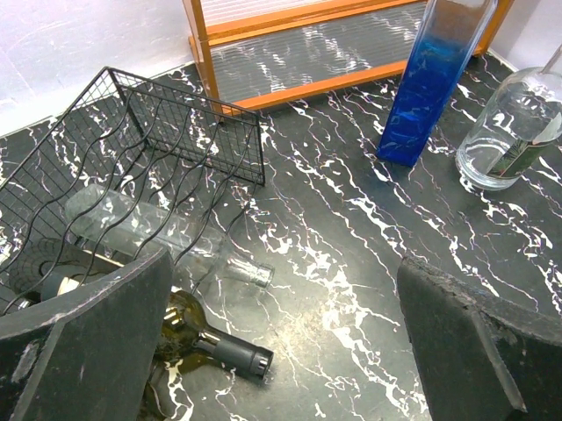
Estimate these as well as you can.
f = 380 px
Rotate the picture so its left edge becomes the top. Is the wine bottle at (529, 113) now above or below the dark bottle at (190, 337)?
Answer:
below
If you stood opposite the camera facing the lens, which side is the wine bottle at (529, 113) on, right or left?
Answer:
left
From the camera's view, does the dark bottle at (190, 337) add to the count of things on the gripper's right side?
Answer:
no
